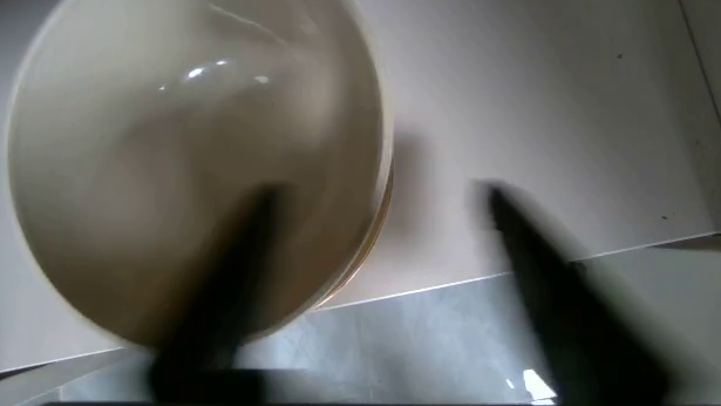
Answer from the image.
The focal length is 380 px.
| the bowl seen at [182, 154] vs the spot at [402, 94] farther | The spot at [402, 94]. |
| the spot at [614, 38] vs the spot at [28, 100] farther | The spot at [614, 38]. |
| depth of the spot at [102, 249] | 152mm. |
| dist the spot at [402, 94] to the bowl seen at [182, 154] | 108mm. |
| distance camera to the spot at [122, 196] | 159mm. |
| the spot at [151, 148] camera distance | 162mm. |
